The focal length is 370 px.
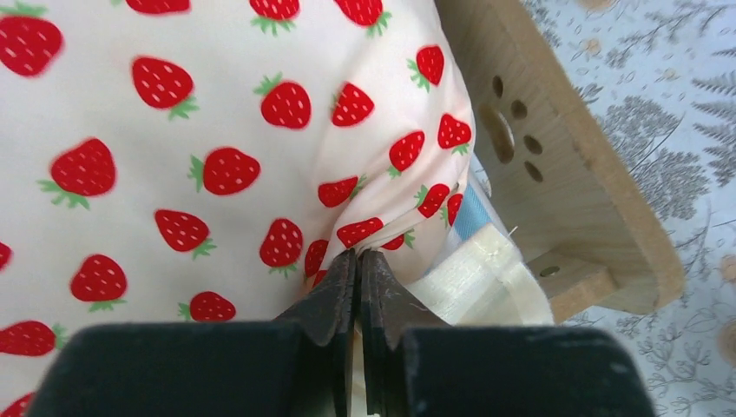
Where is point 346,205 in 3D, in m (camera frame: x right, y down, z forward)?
(-0.008, -0.003, 0.136)

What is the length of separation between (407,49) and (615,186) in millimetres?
95

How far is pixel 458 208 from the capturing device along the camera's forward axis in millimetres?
148

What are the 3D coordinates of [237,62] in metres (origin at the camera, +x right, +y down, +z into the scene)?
(-0.040, -0.045, 0.112)

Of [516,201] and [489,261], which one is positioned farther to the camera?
[516,201]

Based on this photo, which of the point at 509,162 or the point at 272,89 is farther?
the point at 509,162

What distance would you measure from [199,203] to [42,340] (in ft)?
0.233

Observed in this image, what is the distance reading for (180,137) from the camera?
11.3cm

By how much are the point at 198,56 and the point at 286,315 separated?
0.081m

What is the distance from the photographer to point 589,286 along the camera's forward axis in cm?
16.7

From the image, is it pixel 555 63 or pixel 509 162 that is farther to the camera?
pixel 509 162

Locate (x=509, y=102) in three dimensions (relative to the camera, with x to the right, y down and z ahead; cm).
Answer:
(6.5, -5.2, 17.5)

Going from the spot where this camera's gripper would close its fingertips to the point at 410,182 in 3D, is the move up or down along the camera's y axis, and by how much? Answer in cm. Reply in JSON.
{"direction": "up", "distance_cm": 3.0}

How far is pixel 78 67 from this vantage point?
10.3cm

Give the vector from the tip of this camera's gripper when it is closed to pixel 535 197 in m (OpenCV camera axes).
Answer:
(0.090, -0.027, 0.047)

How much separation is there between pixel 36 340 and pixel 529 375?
0.512ft

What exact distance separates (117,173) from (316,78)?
0.068m

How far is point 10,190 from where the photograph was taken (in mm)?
105

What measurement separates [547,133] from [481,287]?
7.7 cm

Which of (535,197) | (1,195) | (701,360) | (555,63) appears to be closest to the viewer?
(1,195)

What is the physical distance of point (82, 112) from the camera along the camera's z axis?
0.347ft

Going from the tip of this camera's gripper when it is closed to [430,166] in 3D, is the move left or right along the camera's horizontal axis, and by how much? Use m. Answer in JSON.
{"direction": "right", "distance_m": 0.025}

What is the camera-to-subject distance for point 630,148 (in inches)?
11.65

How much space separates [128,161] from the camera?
112mm

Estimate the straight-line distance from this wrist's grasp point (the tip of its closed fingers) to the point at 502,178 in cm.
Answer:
11.6

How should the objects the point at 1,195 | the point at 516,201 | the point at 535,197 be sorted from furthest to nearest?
1. the point at 516,201
2. the point at 535,197
3. the point at 1,195

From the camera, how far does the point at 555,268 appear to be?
0.633ft
